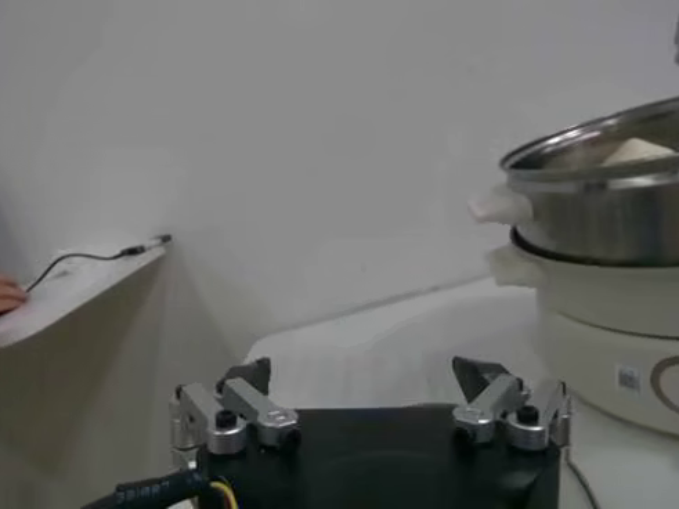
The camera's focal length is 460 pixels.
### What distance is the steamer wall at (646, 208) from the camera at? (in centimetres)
29.4 cm

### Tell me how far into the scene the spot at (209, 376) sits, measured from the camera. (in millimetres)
847 mm

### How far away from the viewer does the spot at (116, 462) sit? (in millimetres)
903 mm

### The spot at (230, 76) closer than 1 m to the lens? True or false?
true

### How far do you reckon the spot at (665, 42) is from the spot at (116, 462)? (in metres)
1.201 m

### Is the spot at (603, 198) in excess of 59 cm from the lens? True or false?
false

